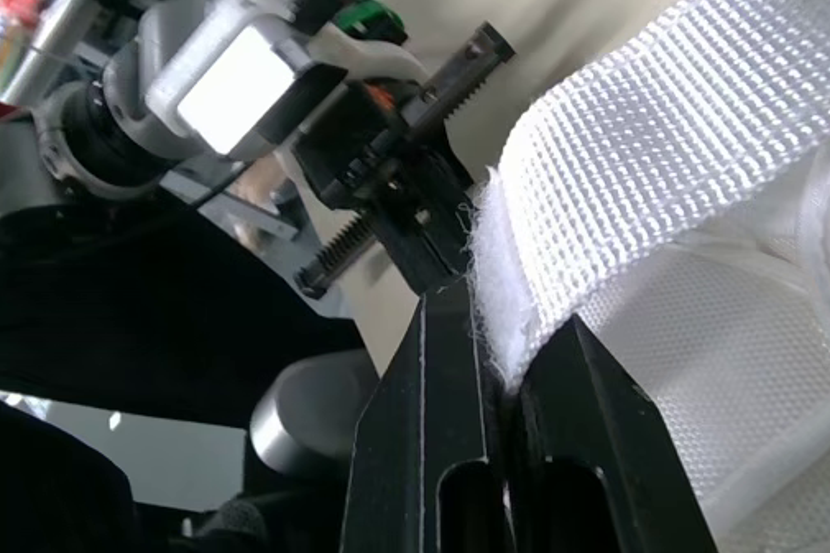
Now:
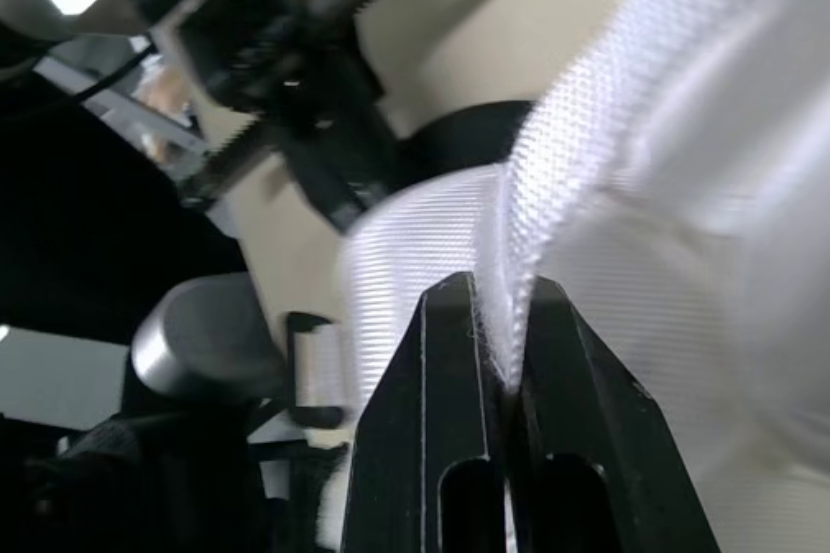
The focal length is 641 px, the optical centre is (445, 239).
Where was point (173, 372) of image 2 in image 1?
[289, 450]
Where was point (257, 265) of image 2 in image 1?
[367, 342]
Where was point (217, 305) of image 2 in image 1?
[325, 384]
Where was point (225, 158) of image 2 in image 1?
[336, 251]
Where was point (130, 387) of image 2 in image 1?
[251, 466]
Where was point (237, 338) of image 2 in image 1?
[345, 414]
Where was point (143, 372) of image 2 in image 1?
[262, 452]
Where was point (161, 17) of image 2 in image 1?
[283, 140]
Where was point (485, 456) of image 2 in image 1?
on the gripper
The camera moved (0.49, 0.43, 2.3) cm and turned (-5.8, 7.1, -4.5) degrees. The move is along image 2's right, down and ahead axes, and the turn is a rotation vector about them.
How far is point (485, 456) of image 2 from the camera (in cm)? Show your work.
Match in image 1: it moves with the camera, so can't triangulate
Estimated depth ≈ 6.0 cm
